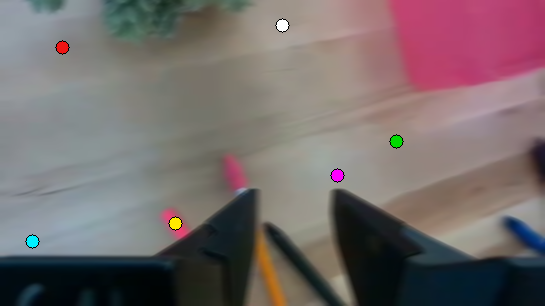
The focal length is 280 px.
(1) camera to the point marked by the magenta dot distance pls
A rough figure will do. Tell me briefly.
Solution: Close to 21 cm.
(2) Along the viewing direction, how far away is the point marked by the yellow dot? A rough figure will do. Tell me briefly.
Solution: Close to 19 cm.
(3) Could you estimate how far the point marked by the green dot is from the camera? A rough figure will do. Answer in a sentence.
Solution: Its depth is about 23 cm.
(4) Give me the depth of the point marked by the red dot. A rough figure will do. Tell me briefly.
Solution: 17 cm.
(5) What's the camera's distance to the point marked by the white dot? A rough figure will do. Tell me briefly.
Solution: Roughly 21 cm from the viewpoint.
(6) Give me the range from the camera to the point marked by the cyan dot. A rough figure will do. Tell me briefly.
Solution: 17 cm or so.
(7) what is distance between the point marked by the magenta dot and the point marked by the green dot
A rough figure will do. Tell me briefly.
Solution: Close to 6 cm.
